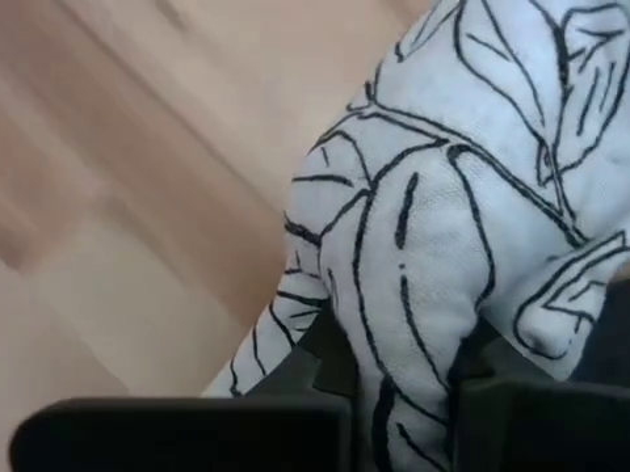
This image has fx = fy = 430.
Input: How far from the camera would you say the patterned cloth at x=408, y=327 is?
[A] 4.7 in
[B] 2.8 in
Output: B
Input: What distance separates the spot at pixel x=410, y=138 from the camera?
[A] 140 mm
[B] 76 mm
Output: B
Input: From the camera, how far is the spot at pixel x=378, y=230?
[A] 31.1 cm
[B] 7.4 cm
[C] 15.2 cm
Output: B
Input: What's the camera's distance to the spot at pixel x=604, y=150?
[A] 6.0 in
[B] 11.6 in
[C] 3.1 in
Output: C
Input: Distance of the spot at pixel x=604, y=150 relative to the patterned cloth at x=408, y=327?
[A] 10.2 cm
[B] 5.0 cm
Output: B
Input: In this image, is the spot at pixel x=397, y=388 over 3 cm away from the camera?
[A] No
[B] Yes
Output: B
